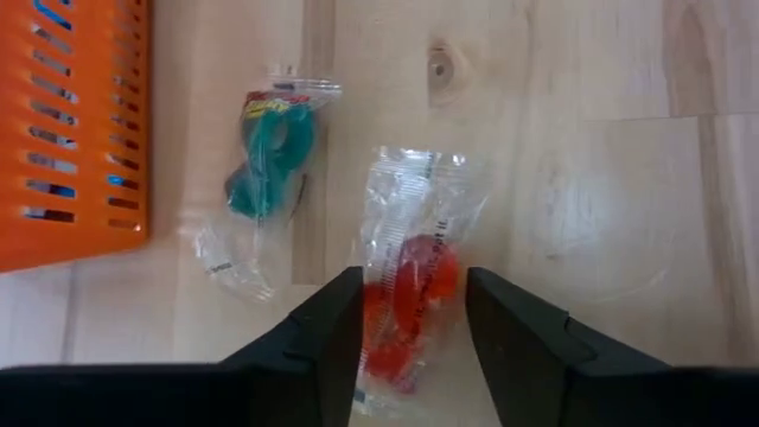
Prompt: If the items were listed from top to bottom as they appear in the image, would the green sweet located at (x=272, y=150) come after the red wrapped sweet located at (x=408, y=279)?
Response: No

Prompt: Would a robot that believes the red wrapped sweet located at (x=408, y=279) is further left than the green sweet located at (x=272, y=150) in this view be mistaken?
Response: Yes

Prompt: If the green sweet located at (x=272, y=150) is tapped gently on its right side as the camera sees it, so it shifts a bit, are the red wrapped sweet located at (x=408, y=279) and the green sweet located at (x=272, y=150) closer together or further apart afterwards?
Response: Further apart

